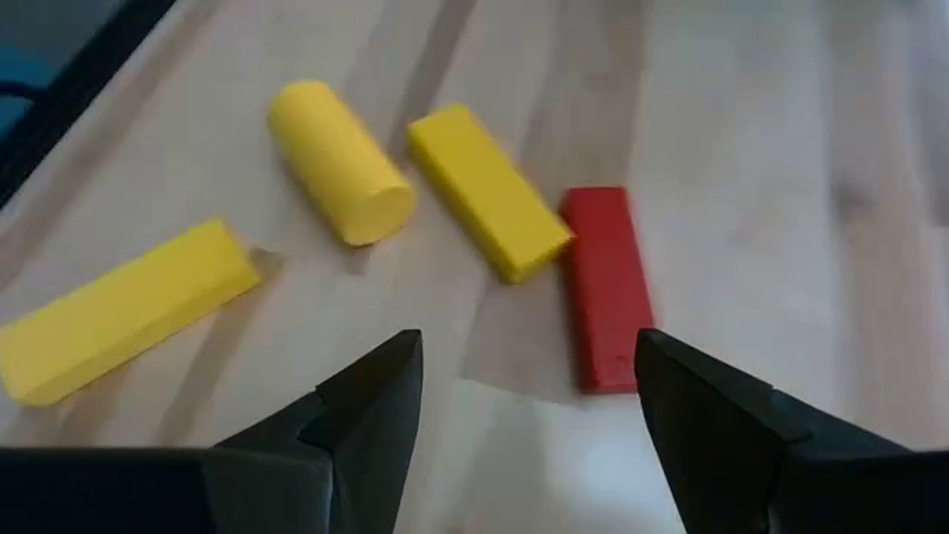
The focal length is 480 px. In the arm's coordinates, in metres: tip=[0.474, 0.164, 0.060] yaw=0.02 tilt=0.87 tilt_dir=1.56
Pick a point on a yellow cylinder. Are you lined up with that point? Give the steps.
Yellow cylinder: at (341, 160)
Spot straight below the gripper: (507, 411)
Error right in the image ≈ -0.057 m
Error up in the image ≈ 0.077 m
Image right, in the arm's axes = (cos(yaw), sin(yaw)) = (cos(0.02), sin(0.02)) = (1.000, 0.020)
Image up, in the arm's axes = (-sin(yaw), cos(yaw)) = (-0.020, 1.000)
Move = error right × image right + error up × image up = -0.057 × (1.000, 0.020) + 0.077 × (-0.020, 1.000) = (-0.059, 0.076) m
New position = tip + move = (0.474, 0.164) + (-0.059, 0.076) = (0.415, 0.240) m
Length of the move = √((-0.059)² + 0.076²) = 0.096 m
Lined up (within 0.02 m)? 0.096 ≥ 0.02, so no
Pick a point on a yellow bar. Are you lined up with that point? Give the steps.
Yellow bar: at (487, 189)
Spot straight below the gripper: (507, 411)
Error right in the image ≈ -0.007 m
Error up in the image ≈ 0.077 m
Image right, in the arm's axes = (cos(yaw), sin(yaw)) = (cos(0.02), sin(0.02)) = (1.000, 0.020)
Image up, in the arm's axes = (-sin(yaw), cos(yaw)) = (-0.020, 1.000)
Move = error right × image right + error up × image up = -0.007 × (1.000, 0.020) + 0.077 × (-0.020, 1.000) = (-0.009, 0.077) m
New position = tip + move = (0.474, 0.164) + (-0.009, 0.077) = (0.465, 0.241) m
Length of the move = √((-0.009)² + 0.077²) = 0.078 m
Lined up (within 0.02 m)? 0.078 ≥ 0.02, so no
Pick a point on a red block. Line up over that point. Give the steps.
Red block: at (607, 289)
Spot straight below the gripper: (507, 411)
Error right in the image ≈ 0.034 m
Error up in the image ≈ 0.037 m
Image right, in the arm's axes = (cos(yaw), sin(yaw)) = (cos(0.02), sin(0.02)) = (1.000, 0.020)
Image up, in the arm's axes = (-sin(yaw), cos(yaw)) = (-0.020, 1.000)
Move = error right × image right + error up × image up = 0.034 × (1.000, 0.020) + 0.037 × (-0.020, 1.000) = (0.033, 0.038) m
New position = tip + move = (0.474, 0.164) + (0.033, 0.038) = (0.507, 0.202) m
Length of the move = √(0.033² + 0.038²) = 0.050 m
Lined up before the move (within 0.02 m)? 0.050 ≥ 0.02, so no
